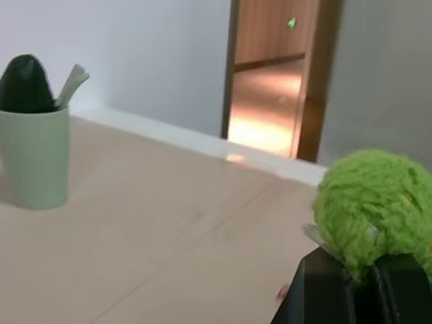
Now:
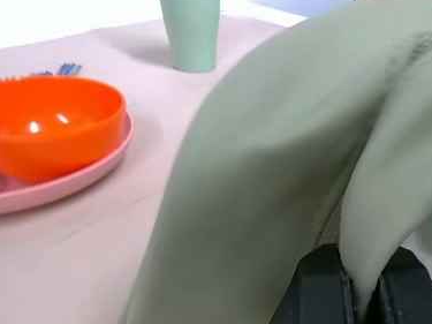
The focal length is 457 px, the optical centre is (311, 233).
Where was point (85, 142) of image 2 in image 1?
out of view
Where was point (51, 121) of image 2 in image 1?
out of view
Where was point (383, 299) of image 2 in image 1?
on the gripper
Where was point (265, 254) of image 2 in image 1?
out of view
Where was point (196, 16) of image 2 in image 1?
[40, 151]
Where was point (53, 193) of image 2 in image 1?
out of view
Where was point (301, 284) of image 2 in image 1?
on the gripper
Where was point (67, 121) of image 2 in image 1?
out of view
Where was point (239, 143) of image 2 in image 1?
out of view
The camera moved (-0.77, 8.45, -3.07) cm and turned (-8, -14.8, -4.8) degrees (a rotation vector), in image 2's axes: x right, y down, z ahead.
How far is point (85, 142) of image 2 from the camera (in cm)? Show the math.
In image 1: out of view, so can't triangulate
Estimated depth: about 31.4 cm
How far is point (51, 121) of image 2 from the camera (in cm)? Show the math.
In image 1: out of view, so can't triangulate
Estimated depth: about 36.9 cm
